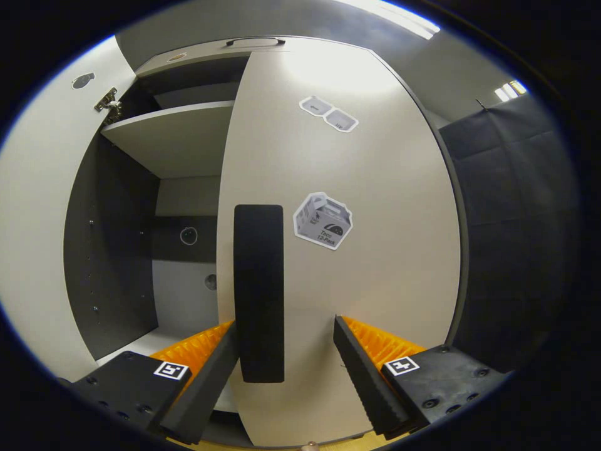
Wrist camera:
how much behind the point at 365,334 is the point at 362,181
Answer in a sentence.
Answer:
Along the optical axis, the point at 362,181 lies beyond the point at 365,334 by 2.2 in.
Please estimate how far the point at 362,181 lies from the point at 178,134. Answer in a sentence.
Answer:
The point at 362,181 and the point at 178,134 are 11.4 in apart.
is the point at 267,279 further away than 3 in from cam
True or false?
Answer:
True
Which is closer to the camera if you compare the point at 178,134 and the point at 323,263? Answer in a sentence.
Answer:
Of the point at 323,263 and the point at 178,134, the one nearer the lens is the point at 323,263.
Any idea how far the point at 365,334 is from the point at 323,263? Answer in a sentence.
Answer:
The real-world distance between the point at 365,334 and the point at 323,263 is approximately 2.6 in.
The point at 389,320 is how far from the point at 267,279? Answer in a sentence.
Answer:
The segment joining the point at 267,279 and the point at 389,320 has a length of 4.8 in.
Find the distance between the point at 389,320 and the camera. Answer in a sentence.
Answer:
The distance between the camera and the point at 389,320 comes out to 5.8 in.
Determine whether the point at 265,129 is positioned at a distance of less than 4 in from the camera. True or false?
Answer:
False
